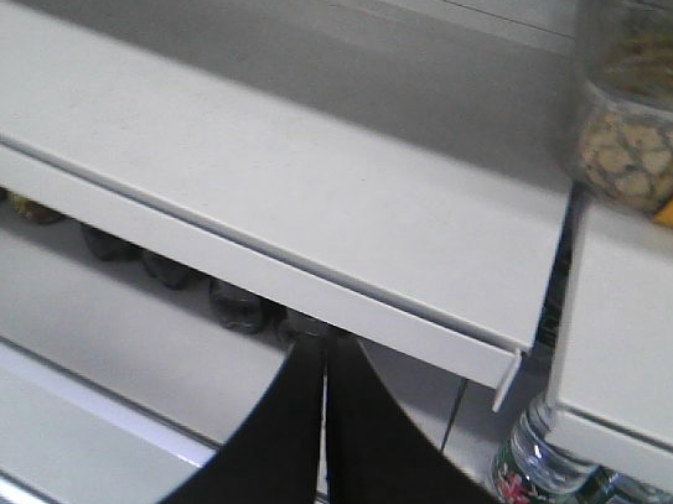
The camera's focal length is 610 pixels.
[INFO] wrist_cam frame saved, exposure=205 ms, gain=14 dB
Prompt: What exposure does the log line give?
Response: 205 ms

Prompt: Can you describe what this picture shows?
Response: A mostly bare white shelf sits above a lower shelf with a row of containers at the back, with a clear container of light brown pieces at the right and a black gripper at the bottom.

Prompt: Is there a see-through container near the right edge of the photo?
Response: Yes, there is.

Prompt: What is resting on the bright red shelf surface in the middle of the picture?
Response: The shelf surface is white, not red, and it's empty there.

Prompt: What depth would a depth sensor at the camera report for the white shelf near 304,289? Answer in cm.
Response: 36.1

